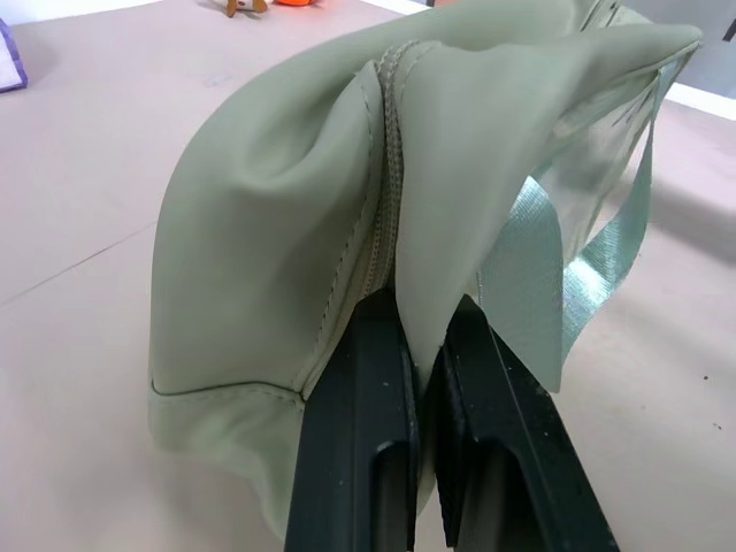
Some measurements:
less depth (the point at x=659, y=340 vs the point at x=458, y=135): The point at x=458, y=135.
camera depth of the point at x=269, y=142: 0.087 m.
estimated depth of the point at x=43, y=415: 0.182 m.
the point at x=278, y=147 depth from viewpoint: 0.087 m.
